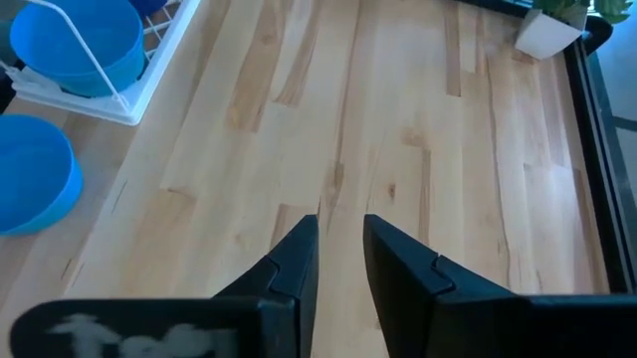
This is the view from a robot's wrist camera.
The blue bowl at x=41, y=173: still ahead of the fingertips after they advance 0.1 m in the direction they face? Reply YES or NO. YES.
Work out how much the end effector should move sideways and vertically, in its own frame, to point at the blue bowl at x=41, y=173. In the gripper frame, pointing the fingers straight at the blue bowl at x=41, y=173 calls for a shift of 291 mm left and 55 mm down.
